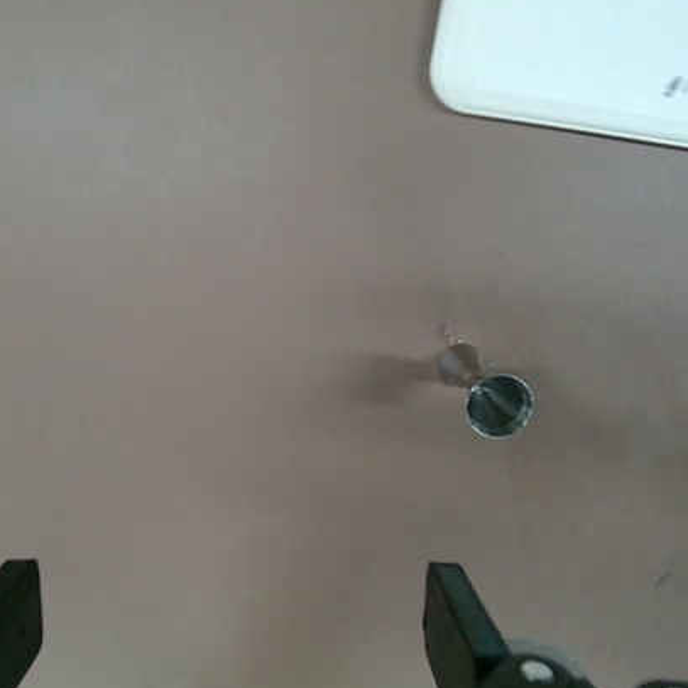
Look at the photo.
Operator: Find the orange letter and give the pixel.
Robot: Not found
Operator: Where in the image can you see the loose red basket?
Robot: Not in view
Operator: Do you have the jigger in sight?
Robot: Yes
